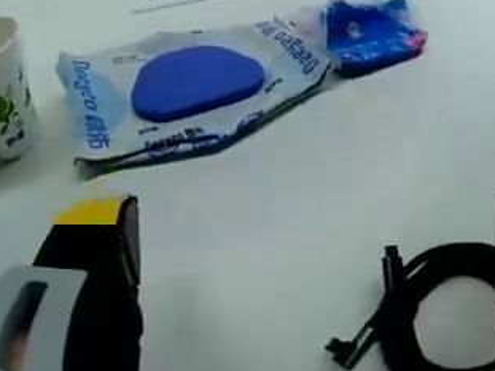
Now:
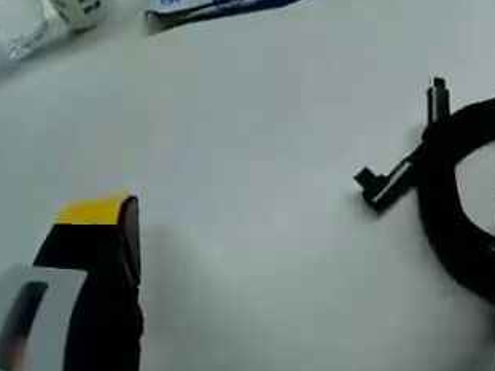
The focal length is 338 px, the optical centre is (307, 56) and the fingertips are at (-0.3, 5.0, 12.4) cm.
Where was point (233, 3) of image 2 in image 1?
[166, 151]
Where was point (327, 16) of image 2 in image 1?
[265, 162]
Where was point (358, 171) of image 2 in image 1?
[328, 342]
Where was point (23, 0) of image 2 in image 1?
out of view
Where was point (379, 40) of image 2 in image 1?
[323, 191]
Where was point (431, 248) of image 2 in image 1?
out of view
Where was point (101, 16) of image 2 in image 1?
[25, 146]
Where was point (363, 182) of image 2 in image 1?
[334, 349]
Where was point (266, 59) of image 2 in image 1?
[210, 222]
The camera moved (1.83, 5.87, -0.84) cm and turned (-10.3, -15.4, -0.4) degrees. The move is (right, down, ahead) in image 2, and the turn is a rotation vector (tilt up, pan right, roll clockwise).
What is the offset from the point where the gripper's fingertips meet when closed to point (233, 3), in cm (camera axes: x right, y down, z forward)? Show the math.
In image 1: (166, 151)
Lens distortion: too large to triangulate
Estimated depth ≈ 23.0 cm
Right of the camera ≈ -5.2 cm
Down from the camera ≈ -3.7 cm
Offset = (right, down, depth) - fingertips = (-5.2, -3.7, 23.0) - (-0.3, 5.0, 12.4) = (-4.9, -8.7, 10.6) cm
Between the fingers? no
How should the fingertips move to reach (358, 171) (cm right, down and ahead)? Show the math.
In image 1: (328, 342)
Lens distortion: too large to triangulate
Estimated depth ≈ 14.6 cm
Right of the camera ≈ 2.3 cm
Down from the camera ≈ 5.2 cm
Offset = (right, down, depth) - fingertips = (2.3, 5.2, 14.6) - (-0.3, 5.0, 12.4) = (2.6, 0.2, 2.2) cm
Between the fingers? no
